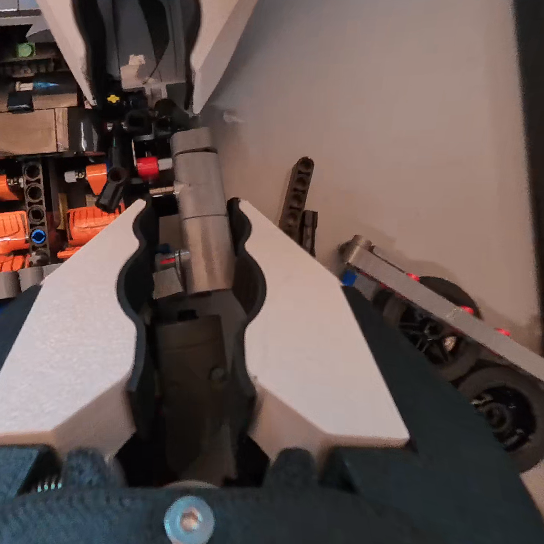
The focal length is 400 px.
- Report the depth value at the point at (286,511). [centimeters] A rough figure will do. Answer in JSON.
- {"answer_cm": 5}
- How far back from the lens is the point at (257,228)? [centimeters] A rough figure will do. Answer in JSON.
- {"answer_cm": 11}
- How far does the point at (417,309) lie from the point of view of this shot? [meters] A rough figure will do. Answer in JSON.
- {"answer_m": 0.18}
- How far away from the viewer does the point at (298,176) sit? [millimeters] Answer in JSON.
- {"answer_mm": 177}
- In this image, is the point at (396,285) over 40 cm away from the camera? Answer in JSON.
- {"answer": false}
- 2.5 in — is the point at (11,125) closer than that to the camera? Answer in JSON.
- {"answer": false}
